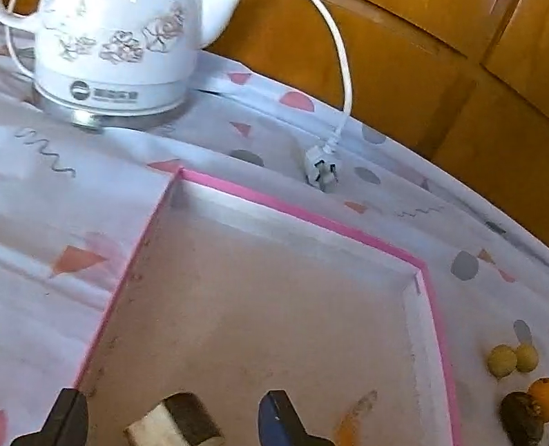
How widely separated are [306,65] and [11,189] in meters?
0.342

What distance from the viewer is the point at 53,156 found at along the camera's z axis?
260mm

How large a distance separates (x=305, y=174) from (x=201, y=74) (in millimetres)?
162

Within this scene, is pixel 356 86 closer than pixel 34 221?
No

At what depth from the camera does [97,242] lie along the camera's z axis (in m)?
0.228

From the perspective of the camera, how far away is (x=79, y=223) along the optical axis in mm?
234

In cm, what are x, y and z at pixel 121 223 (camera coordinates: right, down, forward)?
(-9.2, -0.1, 24.6)

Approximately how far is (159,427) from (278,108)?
36.3 cm

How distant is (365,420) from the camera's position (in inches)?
8.17

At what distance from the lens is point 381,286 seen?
0.972 feet

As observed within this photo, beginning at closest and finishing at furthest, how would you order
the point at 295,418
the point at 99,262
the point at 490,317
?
the point at 295,418, the point at 99,262, the point at 490,317

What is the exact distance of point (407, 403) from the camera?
228 millimetres

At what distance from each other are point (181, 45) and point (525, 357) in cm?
39.0

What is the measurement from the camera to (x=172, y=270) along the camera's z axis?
230 mm

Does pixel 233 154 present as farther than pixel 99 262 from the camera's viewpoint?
Yes

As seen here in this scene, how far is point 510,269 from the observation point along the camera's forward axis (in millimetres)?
443

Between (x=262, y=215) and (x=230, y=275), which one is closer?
(x=230, y=275)

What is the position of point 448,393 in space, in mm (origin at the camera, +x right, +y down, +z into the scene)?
(103, 90, 213)

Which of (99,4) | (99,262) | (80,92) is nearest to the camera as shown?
(99,262)

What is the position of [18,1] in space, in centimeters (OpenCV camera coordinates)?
(-30.2, -30.6, 42.3)

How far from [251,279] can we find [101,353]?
10.8cm

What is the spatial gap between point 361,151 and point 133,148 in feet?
0.828

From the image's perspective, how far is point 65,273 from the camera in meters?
0.204
